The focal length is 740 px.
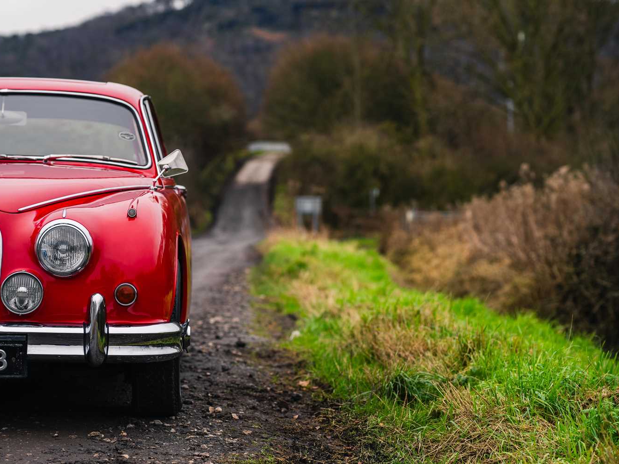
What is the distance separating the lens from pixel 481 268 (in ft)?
36.7

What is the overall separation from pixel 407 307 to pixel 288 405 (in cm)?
167

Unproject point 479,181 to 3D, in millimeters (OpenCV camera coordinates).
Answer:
(6699, -1999, 29034)

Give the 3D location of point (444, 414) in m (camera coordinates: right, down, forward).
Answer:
(0.72, 0.98, 3.96)

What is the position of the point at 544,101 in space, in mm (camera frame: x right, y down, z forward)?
(8028, -4460, 25320)

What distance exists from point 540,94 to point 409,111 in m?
11.1

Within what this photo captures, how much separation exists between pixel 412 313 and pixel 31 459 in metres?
3.35

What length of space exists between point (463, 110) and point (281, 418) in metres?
24.7

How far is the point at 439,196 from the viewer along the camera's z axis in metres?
30.4

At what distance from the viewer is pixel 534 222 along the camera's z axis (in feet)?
32.1

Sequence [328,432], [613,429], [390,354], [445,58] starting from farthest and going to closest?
[445,58]
[390,354]
[328,432]
[613,429]

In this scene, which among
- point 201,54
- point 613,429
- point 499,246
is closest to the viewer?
point 613,429

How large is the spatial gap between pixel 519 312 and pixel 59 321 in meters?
5.81

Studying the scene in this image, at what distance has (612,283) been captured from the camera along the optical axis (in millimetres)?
8558

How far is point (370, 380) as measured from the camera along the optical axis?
15.7 ft

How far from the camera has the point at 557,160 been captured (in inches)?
946

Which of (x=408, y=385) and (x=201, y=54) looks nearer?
(x=408, y=385)

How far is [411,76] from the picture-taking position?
33047 millimetres

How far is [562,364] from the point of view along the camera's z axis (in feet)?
13.8

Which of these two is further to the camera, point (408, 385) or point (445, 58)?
point (445, 58)

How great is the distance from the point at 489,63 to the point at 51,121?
22.8 m

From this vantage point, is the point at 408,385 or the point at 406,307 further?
the point at 406,307

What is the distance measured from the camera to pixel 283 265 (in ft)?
43.6
